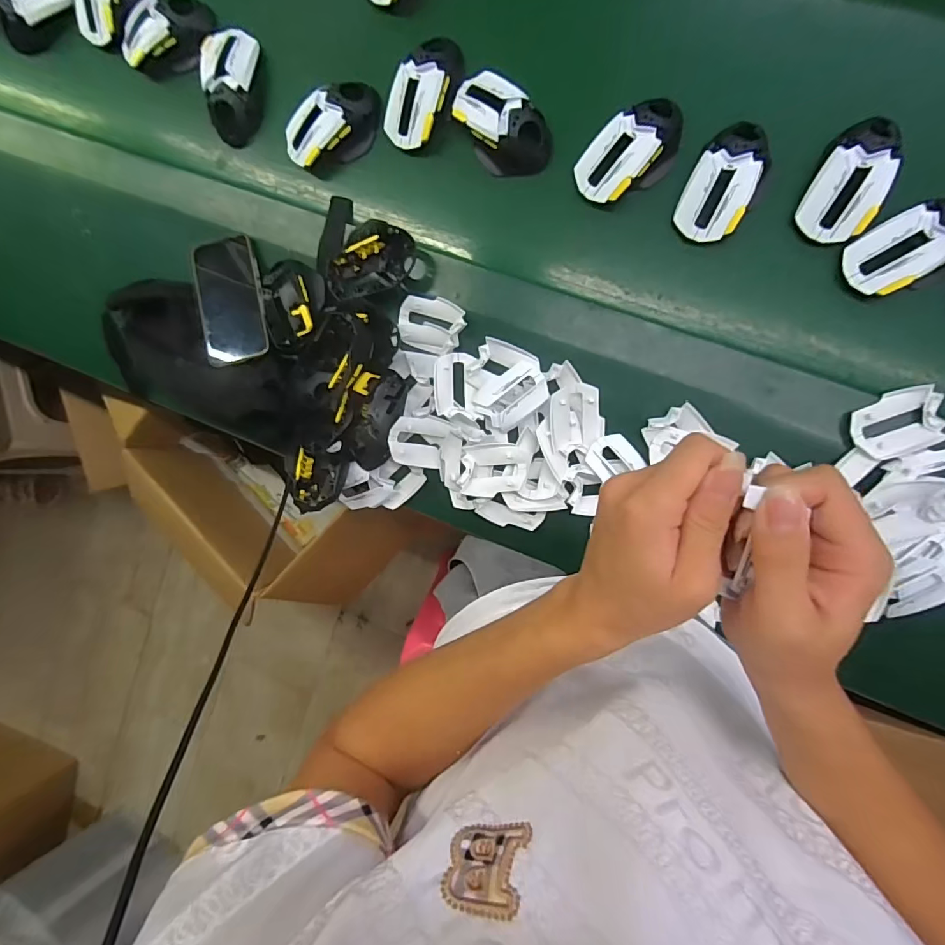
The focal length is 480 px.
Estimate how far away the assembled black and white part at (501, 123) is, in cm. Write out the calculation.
Edges: (472, 76), (536, 174)
True span: about 12.8 cm
Apparent span = sqrt((536 - 472)^2 + (174 - 76)^2) = 117 px
Depth = focal length * true span / apparent span = 480 * 12.8 / 117 = 52.5 cm
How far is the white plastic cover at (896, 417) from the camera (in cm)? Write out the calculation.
Edges: (848, 427), (942, 400)
True span: about 9.9 cm
Apparent span = sqrt((942 - 848)^2 + (427 - 400)^2) = 98 px
Depth = focal length * true span / apparent span = 480 * 9.9 / 98 = 48.5 cm
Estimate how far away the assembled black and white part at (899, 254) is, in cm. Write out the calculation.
Edges: (844, 281), (944, 224)
True span: about 11.3 cm
Apparent span = sqrt((944 - 844)^2 + (281 - 224)^2) = 115 px
Depth = focal length * true span / apparent span = 480 * 11.3 / 115 = 47.2 cm
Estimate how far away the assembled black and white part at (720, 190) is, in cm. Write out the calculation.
Edges: (752, 123), (694, 243)
True span: about 13.6 cm
Apparent span = sqrt((752 - 694)^2 + (243 - 123)^2) = 133 px
Depth = focal length * true span / apparent span = 480 * 13.6 / 133 = 49.1 cm
